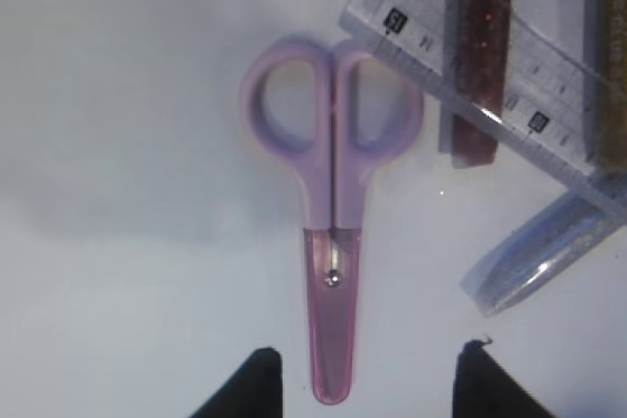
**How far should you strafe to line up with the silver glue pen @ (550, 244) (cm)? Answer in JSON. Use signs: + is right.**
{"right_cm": 5.9}

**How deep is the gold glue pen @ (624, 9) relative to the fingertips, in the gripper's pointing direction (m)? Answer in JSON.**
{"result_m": 0.067}

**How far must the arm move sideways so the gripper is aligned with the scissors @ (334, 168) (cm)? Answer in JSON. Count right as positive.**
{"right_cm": -1.0}

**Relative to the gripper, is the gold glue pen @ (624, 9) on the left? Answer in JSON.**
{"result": false}

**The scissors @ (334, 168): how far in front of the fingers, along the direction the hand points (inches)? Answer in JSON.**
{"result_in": 2.5}

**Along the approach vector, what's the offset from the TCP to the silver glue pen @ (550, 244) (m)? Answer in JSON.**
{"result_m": 0.067}

